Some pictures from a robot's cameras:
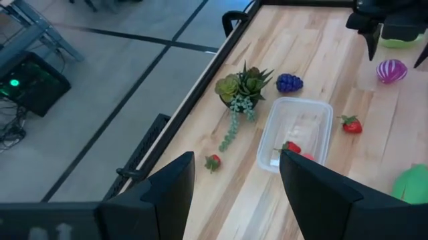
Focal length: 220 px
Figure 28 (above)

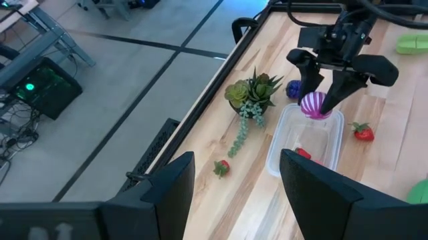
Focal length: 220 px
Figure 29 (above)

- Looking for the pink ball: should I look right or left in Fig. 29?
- Right
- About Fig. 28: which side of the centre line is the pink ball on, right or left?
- Right
